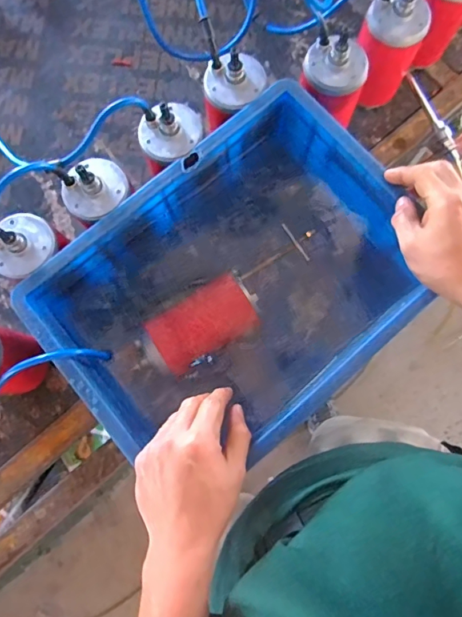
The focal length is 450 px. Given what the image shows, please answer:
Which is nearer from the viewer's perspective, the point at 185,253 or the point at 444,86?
the point at 185,253

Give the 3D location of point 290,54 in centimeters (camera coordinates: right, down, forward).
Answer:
(9.1, -38.6, 67.2)

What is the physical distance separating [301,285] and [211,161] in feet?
0.594

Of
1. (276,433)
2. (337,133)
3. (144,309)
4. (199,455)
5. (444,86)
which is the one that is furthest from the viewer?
(444,86)

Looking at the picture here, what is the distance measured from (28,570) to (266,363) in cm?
118.1

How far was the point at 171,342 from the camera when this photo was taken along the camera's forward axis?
50.9 cm

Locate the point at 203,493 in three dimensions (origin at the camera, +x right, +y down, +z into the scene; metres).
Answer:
(-0.023, 0.155, 0.387)

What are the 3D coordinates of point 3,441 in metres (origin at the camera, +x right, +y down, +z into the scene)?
(-0.291, 0.170, 0.590)

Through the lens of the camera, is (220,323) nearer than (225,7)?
Yes

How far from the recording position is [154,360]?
52.3 cm

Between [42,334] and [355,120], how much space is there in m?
0.517

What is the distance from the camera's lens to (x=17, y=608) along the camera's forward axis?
1271 millimetres

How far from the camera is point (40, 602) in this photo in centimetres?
127.6

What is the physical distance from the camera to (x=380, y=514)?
0.337m

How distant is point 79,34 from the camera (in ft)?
2.247

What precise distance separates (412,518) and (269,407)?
8.44 inches

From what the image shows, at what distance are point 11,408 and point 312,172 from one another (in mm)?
502

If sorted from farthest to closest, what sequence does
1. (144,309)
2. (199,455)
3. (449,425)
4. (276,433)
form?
(449,425)
(144,309)
(276,433)
(199,455)

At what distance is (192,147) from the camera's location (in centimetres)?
50.6

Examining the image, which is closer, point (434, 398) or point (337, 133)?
point (337, 133)

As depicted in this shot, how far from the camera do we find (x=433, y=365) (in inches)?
52.60

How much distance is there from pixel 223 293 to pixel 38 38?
0.512m

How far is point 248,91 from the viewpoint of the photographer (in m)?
0.514
